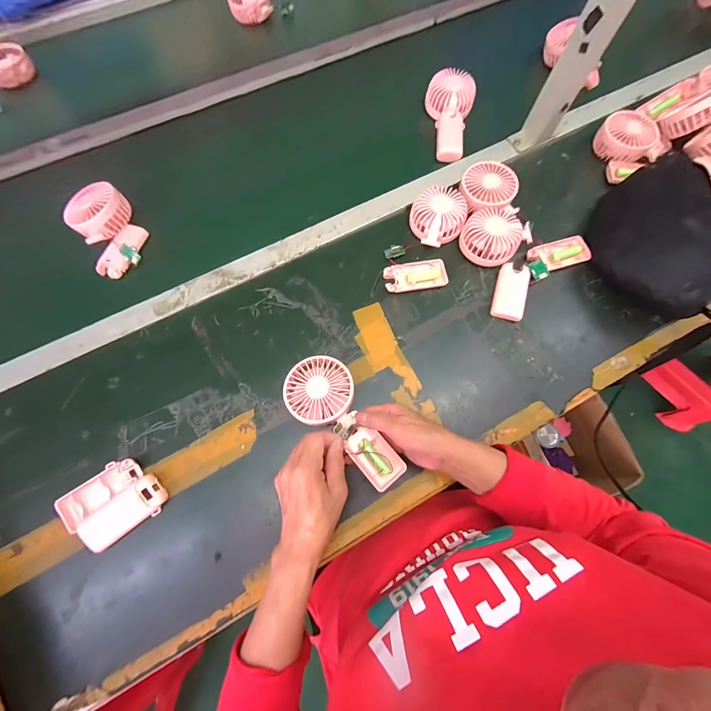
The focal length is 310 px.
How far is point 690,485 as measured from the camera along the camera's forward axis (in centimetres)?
106.0

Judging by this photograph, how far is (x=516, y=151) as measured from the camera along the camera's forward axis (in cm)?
55.0

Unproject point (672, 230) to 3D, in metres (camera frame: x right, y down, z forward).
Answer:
(0.429, -0.169, 0.414)

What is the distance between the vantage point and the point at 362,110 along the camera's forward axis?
0.834 meters

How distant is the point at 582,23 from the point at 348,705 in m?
0.783

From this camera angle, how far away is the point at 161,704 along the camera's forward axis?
733mm

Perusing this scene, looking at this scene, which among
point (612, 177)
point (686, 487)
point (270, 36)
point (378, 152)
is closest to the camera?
point (612, 177)

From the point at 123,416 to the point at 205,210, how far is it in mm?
704

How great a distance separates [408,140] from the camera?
0.859 m

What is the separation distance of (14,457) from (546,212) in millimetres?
917

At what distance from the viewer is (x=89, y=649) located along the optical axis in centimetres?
33.0

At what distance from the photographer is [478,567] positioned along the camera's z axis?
9.99 inches

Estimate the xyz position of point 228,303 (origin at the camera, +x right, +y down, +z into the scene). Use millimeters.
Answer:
(-193, -78, 465)

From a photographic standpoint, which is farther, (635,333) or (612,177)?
(612,177)

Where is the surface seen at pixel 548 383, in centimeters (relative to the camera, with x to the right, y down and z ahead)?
(27.0, 4.0, 42.8)

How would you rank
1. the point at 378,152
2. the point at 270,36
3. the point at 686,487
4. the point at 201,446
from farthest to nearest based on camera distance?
1. the point at 686,487
2. the point at 378,152
3. the point at 270,36
4. the point at 201,446

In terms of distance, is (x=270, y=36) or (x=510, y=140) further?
(x=270, y=36)

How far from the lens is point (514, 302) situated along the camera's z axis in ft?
1.505

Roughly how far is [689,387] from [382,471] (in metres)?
1.168

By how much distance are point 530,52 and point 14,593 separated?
1.196m

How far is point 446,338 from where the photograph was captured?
0.451 metres

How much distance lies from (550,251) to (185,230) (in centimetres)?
91.8

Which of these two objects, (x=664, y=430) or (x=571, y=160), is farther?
(x=664, y=430)
